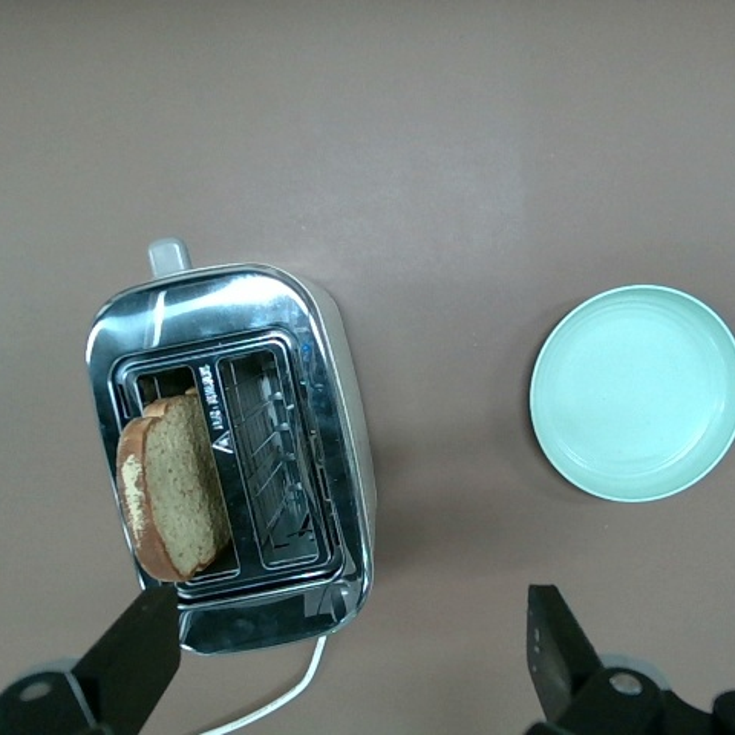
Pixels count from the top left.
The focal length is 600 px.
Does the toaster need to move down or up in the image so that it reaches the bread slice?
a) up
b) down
b) down
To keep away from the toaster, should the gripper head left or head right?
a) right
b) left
a) right
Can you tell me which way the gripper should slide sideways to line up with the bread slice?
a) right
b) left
b) left
